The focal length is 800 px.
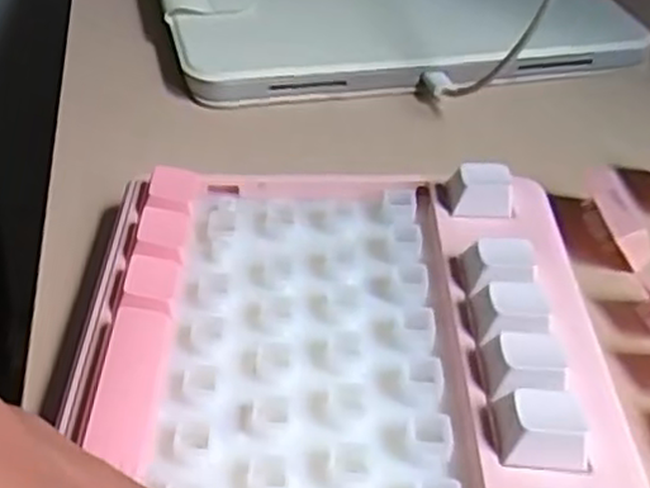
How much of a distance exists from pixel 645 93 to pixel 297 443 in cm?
28.6

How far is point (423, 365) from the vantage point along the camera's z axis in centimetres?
21.7

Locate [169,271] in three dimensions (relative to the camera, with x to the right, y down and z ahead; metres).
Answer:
(-0.046, 0.008, 0.229)

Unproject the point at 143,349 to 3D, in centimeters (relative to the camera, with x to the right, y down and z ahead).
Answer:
(-5.0, 2.9, 21.4)

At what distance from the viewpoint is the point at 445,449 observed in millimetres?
195

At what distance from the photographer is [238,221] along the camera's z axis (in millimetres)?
261

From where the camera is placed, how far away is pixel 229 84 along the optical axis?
1.137 feet

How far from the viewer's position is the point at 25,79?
1.083 metres

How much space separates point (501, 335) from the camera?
0.212m

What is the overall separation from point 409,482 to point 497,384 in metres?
0.033

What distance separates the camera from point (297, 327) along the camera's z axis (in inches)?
9.08

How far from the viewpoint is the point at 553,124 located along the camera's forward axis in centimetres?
41.1

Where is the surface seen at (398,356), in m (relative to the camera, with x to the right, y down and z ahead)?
(0.018, 0.031, 0.221)

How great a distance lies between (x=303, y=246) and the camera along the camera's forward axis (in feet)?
0.845
